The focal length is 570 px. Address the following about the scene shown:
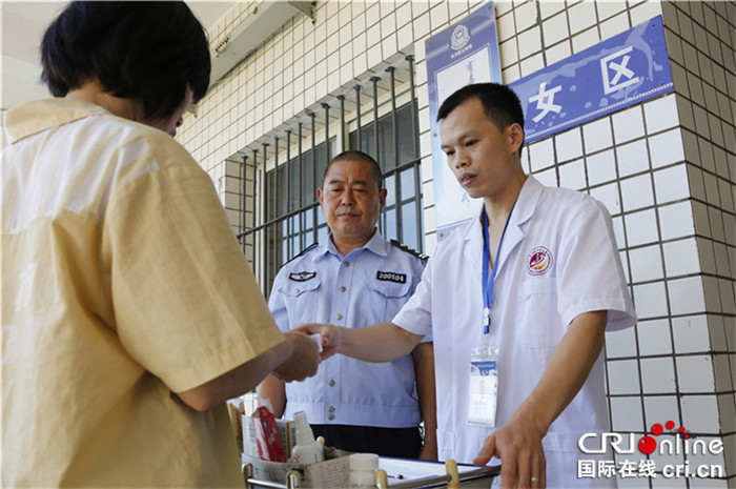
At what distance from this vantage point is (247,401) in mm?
3605

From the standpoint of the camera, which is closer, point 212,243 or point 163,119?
point 212,243

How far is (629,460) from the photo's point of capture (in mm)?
1872

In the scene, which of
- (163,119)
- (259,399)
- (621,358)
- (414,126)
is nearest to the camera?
(163,119)

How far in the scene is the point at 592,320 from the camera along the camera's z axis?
1.24 m

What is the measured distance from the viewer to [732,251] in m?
2.01

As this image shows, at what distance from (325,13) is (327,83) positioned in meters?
0.46

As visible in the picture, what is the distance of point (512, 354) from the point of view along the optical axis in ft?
4.64

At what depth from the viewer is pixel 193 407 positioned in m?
0.72

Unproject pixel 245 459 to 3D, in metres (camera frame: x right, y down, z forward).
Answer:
(-0.24, 0.41, 1.10)

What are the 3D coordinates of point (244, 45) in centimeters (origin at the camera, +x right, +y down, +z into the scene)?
(-88, -141, 408)

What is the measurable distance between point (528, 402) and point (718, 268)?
1.17m

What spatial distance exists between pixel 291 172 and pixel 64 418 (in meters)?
3.56

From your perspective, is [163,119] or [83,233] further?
[163,119]

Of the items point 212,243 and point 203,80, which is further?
point 203,80

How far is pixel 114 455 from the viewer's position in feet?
2.23

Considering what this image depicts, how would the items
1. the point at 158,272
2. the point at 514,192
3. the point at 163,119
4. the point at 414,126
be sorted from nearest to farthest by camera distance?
the point at 158,272, the point at 163,119, the point at 514,192, the point at 414,126

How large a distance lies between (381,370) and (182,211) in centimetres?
135

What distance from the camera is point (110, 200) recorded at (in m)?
0.69

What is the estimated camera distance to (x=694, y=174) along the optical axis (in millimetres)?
1899

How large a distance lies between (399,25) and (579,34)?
106 centimetres

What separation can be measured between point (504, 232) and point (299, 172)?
2.47m

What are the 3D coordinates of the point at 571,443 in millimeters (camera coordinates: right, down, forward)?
(459, 449, 1295)
